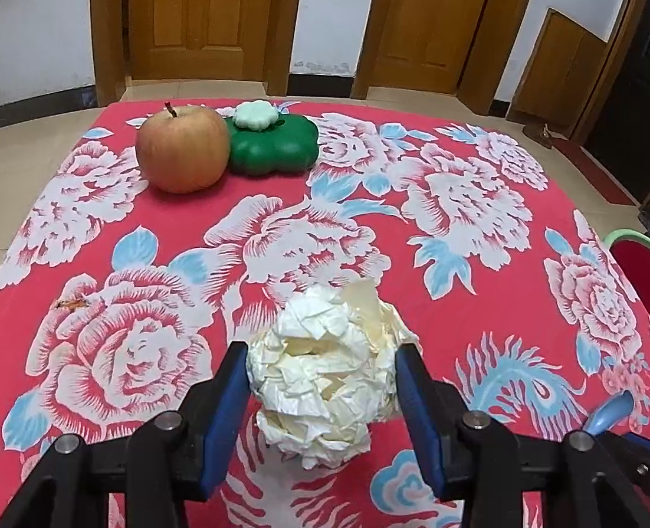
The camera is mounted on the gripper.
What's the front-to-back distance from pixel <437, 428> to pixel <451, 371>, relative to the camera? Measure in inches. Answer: Approximately 4.6 inches.
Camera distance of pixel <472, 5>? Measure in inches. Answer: Approximately 68.1 inches.
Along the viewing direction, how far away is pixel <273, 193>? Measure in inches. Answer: Approximately 10.7 inches.
